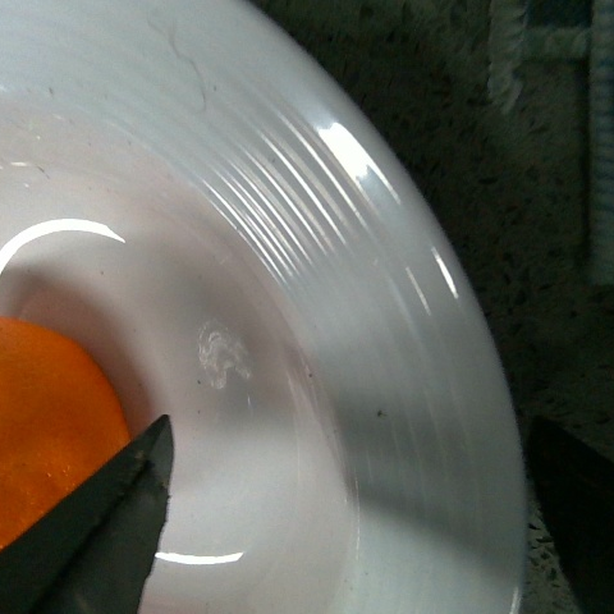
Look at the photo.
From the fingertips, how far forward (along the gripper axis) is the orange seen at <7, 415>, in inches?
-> 0.2 inches
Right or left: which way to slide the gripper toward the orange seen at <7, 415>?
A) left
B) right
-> A
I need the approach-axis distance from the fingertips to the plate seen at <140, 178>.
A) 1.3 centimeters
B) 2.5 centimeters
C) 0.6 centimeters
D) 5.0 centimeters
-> B
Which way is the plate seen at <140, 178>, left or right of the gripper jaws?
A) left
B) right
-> A
